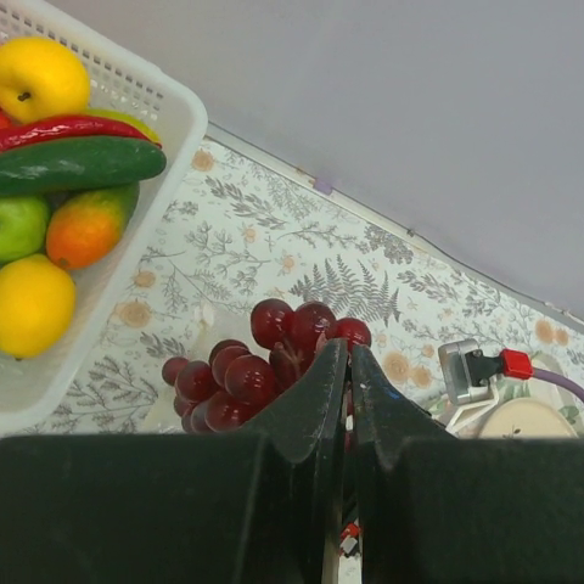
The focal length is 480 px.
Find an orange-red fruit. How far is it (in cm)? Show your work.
Location: (90, 225)
Edges: (52, 261), (130, 184)
Size in the image = sqrt((130 - 52)^2 + (261 - 184)^2) = 110 px
Actual size: about 10.2 cm
Distance from the camera = focal length * actual size / size in the image = 480 * 10.2 / 110 = 44.5 cm
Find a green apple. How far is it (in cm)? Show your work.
Location: (7, 225)
Edges: (12, 198), (12, 260)
Size in the image = 260 - 198 = 62 px
Actual size: about 5.3 cm
Distance from the camera = focal length * actual size / size in the image = 480 * 5.3 / 62 = 41.0 cm
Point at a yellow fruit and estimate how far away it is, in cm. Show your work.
Location: (34, 76)
Edges: (29, 37), (44, 118)
Size in the image = sqrt((44 - 29)^2 + (118 - 37)^2) = 82 px
Actual size: about 6.9 cm
Distance from the camera = focal length * actual size / size in the image = 480 * 6.9 / 82 = 40.4 cm
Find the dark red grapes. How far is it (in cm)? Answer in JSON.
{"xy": [247, 365], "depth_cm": 19.1}
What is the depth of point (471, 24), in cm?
41.5
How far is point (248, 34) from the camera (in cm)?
48.2
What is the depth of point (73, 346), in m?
0.370
